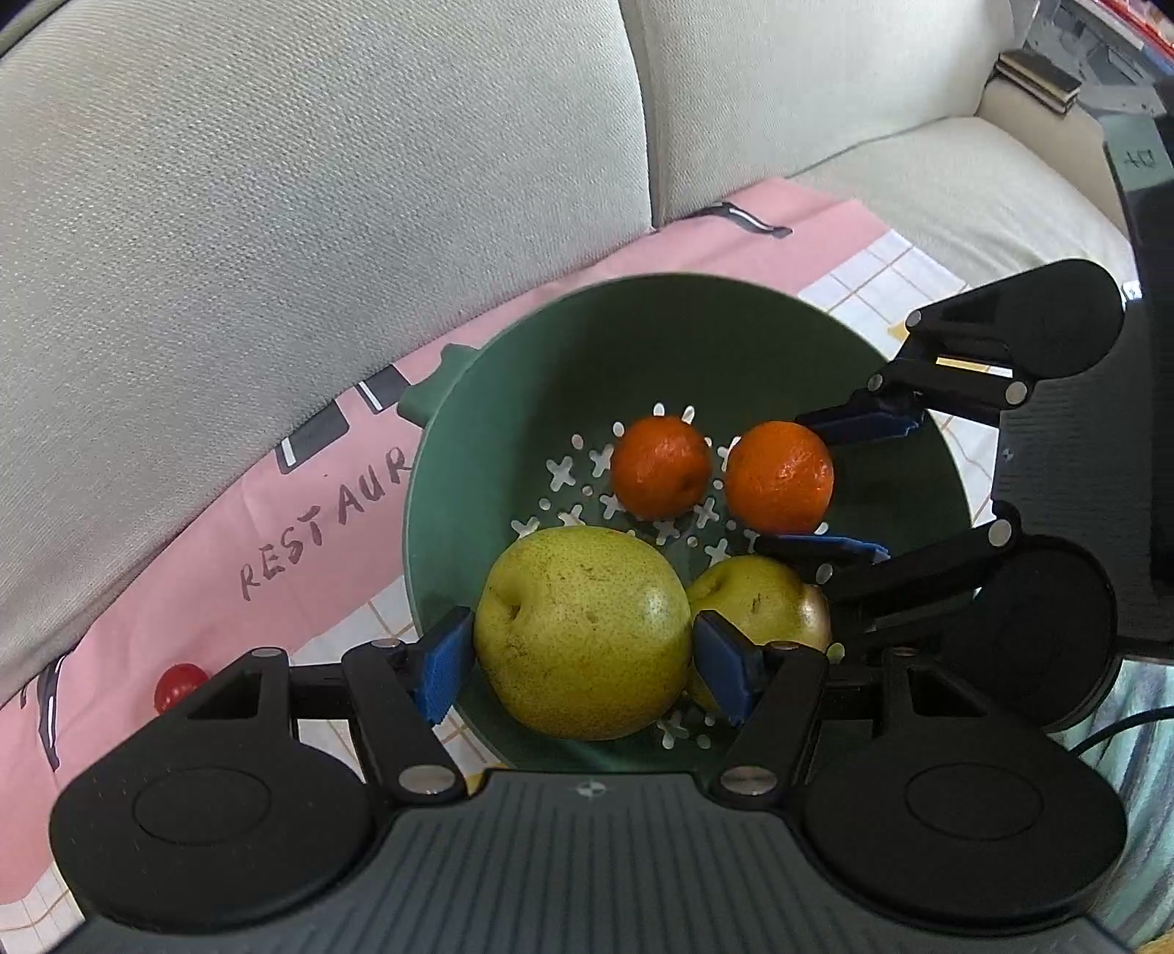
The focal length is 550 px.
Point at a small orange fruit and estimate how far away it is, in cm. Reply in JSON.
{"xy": [780, 478], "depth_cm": 18.6}
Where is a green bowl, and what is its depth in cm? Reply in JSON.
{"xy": [719, 352], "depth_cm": 22.5}
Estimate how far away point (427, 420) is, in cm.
17.4
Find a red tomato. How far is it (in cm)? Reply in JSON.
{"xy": [181, 680], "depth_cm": 18.9}
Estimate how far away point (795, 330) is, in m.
0.20
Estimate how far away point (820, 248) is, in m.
0.33
